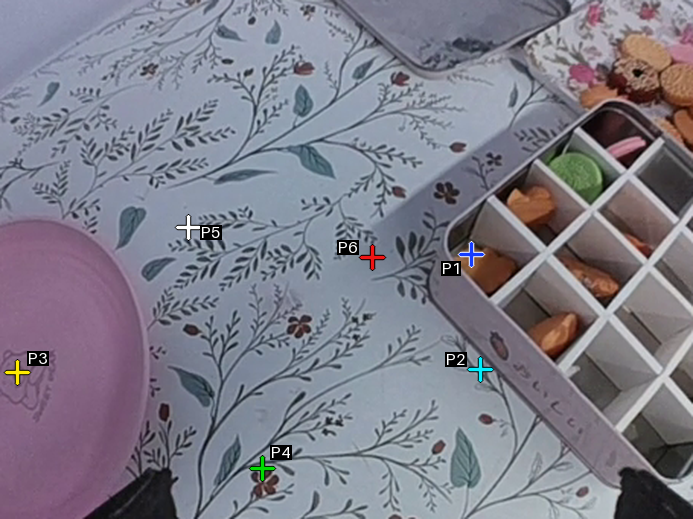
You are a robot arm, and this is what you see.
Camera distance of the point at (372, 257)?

312 mm

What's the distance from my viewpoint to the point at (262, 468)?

261 mm

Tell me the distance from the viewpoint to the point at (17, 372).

276 mm

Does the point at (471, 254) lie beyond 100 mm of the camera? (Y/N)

Y

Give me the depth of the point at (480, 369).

282 mm

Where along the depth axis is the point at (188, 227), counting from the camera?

322 mm

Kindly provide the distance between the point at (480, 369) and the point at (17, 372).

281 mm

